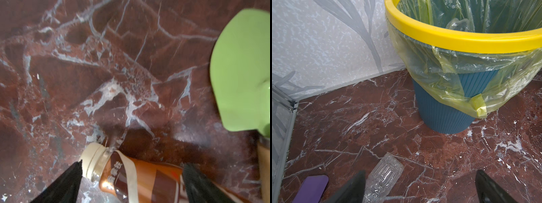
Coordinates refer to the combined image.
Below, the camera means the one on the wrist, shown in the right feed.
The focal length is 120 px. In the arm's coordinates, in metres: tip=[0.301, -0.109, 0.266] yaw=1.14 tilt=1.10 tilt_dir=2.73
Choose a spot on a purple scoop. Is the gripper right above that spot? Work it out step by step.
Purple scoop: pixel (307, 193)
Going straight down, the gripper lands at: (424, 194)
Error right in the image ~ -0.286 m
Error up in the image ~ 0.003 m
Image right, in the arm's axes = (cos(yaw), sin(yaw)) = (cos(1.14), sin(1.14)) = (0.418, 0.909)
Image up, in the arm's axes = (-sin(yaw), cos(yaw)) = (-0.909, 0.418)
Move = error right * image right + error up * image up = -0.286 * (0.418, 0.909) + 0.003 * (-0.909, 0.418) = (-0.122, -0.259) m
Target = tip + move = (0.301, -0.109) + (-0.122, -0.259) = (0.179, -0.368) m
Distance to move = sqrt((-0.122)**2 + (-0.259)**2) = 0.286 m
Lined up (within 0.02 m)? 0.286 >= 0.02, so no
